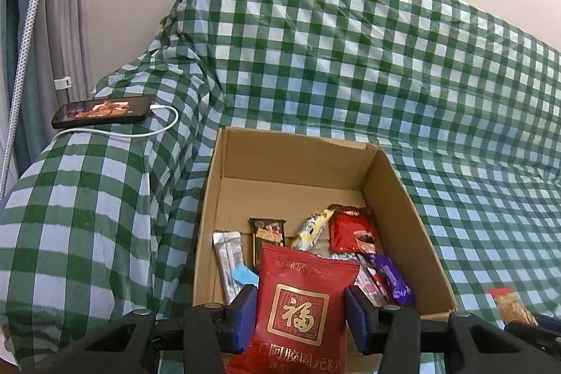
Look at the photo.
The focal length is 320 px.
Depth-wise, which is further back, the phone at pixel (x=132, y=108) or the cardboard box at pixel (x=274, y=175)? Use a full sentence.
Checking the phone at pixel (x=132, y=108) against the cardboard box at pixel (x=274, y=175), the farther from the camera turns out to be the cardboard box.

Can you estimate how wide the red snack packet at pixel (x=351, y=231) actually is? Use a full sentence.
The span of the red snack packet at pixel (x=351, y=231) from edge to edge is 7.4 centimetres.

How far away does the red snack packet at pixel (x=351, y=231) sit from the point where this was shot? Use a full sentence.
Looking through the camera, the red snack packet at pixel (x=351, y=231) is about 51.4 centimetres away.

